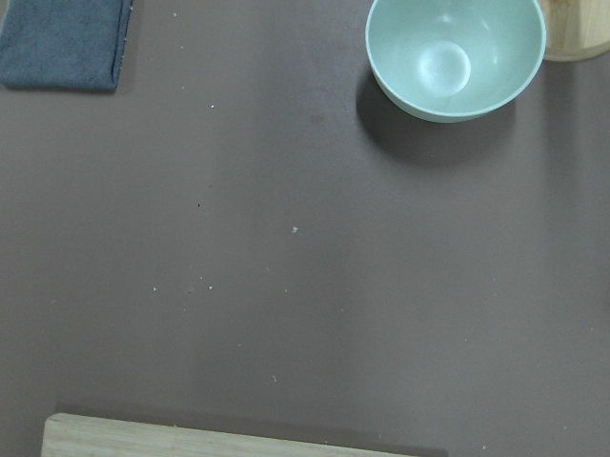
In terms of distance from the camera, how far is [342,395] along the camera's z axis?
361 mm

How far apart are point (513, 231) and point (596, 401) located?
5.71 inches

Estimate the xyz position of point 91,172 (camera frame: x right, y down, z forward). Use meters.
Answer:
(-0.199, -0.051, 0.410)

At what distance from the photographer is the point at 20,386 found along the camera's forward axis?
15.29 inches

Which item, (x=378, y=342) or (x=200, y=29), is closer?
(x=378, y=342)

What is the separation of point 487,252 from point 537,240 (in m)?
0.041

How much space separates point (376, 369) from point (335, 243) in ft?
0.360

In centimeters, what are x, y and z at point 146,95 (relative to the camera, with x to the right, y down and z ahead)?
(-15.1, -12.4, 41.6)

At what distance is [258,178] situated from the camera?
39.4 centimetres

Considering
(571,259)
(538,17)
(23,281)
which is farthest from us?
(23,281)

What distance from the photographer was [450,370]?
1.167 feet

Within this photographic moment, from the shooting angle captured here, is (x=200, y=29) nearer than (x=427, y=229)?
No

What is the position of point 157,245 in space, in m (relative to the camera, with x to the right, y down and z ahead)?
(-0.133, 0.016, 0.394)

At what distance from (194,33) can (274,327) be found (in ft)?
0.933

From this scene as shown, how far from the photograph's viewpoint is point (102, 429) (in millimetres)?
359

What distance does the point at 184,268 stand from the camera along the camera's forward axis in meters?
0.389

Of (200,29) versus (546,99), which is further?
(200,29)

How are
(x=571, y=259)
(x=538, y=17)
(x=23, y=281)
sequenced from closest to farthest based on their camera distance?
1. (x=538, y=17)
2. (x=571, y=259)
3. (x=23, y=281)

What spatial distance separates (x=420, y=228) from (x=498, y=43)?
0.167m

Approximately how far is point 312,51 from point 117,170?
0.691 feet

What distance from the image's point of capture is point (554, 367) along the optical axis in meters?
0.349

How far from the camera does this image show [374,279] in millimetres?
372

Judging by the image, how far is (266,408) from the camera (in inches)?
14.38
